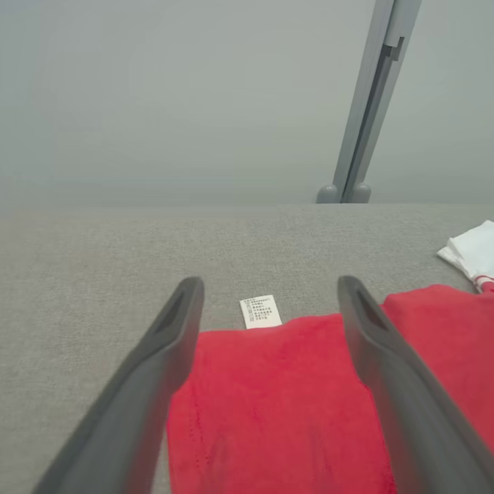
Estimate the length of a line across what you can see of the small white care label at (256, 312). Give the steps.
Actual size ≈ 2.4 cm
Endpoints: (244, 316), (276, 308)
Size in the image = √((276 − 244)² + (316 − 308)²) = 33 px
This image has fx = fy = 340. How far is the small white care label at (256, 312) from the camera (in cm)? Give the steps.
Distance from the camera = focal length × actual size / size in the image = 340 × 2.4 / 33 = 24.7 cm
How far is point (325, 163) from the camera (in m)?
0.650
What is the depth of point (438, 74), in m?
0.572
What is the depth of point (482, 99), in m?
0.612
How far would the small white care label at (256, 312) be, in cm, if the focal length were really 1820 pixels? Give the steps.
Distance from the camera = focal length × actual size / size in the image = 1820 × 2.4 / 33 = 132.4 cm
